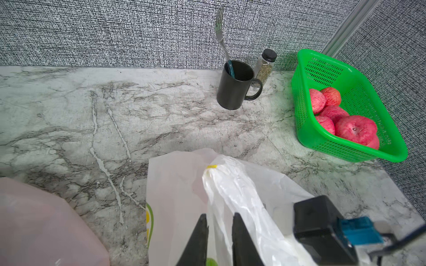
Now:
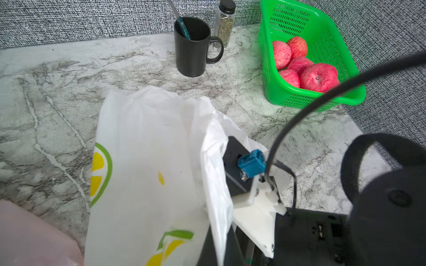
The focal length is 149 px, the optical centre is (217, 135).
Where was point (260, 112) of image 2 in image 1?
[291, 152]
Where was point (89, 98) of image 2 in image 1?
[140, 115]
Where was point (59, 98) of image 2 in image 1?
[117, 111]
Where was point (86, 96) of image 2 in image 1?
[138, 113]
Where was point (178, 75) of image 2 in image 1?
[217, 106]
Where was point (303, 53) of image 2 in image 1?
[336, 102]
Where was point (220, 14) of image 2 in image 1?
[261, 61]
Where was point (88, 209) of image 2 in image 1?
[121, 220]
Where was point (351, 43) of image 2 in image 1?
[386, 100]
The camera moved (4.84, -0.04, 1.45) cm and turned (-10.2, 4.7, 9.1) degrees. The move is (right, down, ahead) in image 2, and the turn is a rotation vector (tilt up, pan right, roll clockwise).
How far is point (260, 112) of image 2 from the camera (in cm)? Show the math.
Match in image 1: (291, 152)
Lens distortion: small
With the camera's turn undone = (291, 152) rotated by (10.2, -4.7, -9.1) degrees = (276, 115)
Shift in x = 276 − 260 = 16 px
Pixels from centre = 276 − 217 = 59 px
Depth = (focal length × move right − pixels from centre × move ahead) ÷ shift = (149 × 4.84 − 59 × 1.45) ÷ 16 = (721.16 − 85.55) ÷ 16 = 635.61 ÷ 16 = 39.7 cm
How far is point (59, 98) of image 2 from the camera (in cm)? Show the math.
Match in image 1: (117, 111)
Lens distortion: small
With the camera's turn undone = (117, 111) rotated by (10.2, -4.7, -9.1) degrees = (89, 100)
Shift in x = 89 − 59 = 30 px
Pixels from centre = 89 − 217 = -128 px
Depth = (focal length × move right − pixels from centre × move ahead) ÷ shift = (149 × 4.84 − (-128) × 1.45) ÷ 30 = (721.16 − (-185.6)) ÷ 30 = 906.76 ÷ 30 = 30.2 cm
